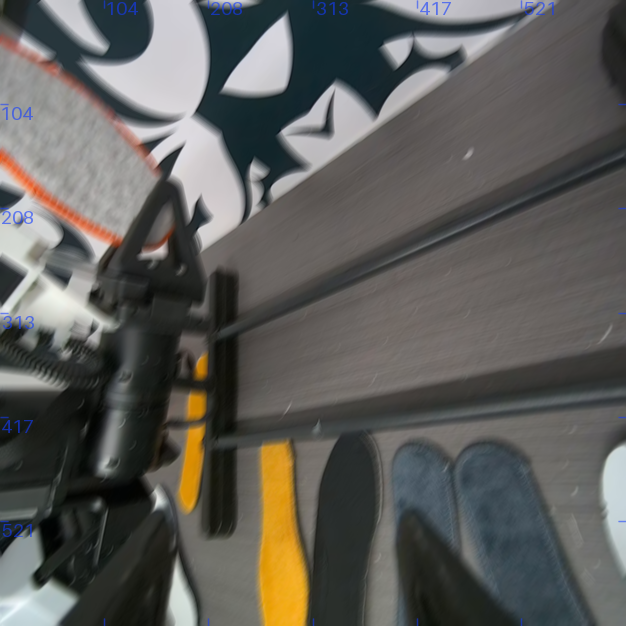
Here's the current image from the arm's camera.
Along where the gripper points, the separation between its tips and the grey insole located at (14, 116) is 18.1 cm.
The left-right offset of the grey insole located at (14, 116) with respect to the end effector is 16.7 cm to the left.
